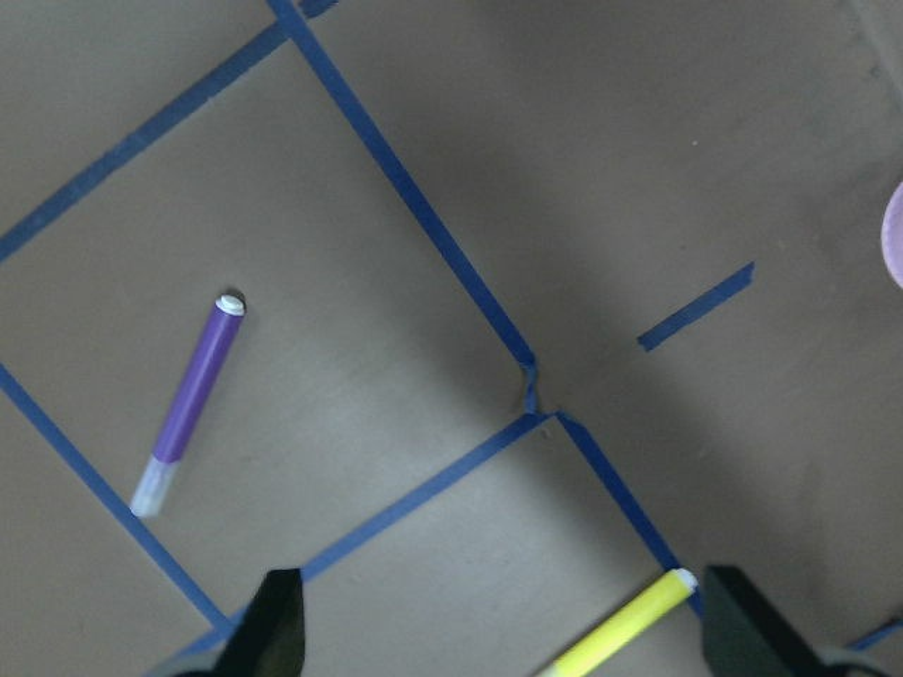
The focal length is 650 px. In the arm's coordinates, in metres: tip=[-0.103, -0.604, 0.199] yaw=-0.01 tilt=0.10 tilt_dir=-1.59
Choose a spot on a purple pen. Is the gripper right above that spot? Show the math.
Purple pen: pixel (227, 313)
Going straight down, the gripper lands at: (478, 370)
Offset right in the image: about -0.131 m
Offset up in the image: about 0.035 m
Image right, in the arm's axes = (cos(yaw), sin(yaw)) = (cos(-0.01), sin(-0.01)) = (1.000, -0.010)
Image up, in the arm's axes = (-sin(yaw), cos(yaw)) = (0.010, 1.000)
Move = offset right * image right + offset up * image up = -0.131 * (1.000, -0.010) + 0.035 * (0.010, 1.000) = (-0.131, 0.036) m
New position = tip + move = (-0.103, -0.604) + (-0.131, 0.036) = (-0.234, -0.568) m
Length of the move = sqrt((-0.131)^2 + 0.036^2) = 0.136 m
Lined up (within 0.02 m)? 0.136 >= 0.02, so no
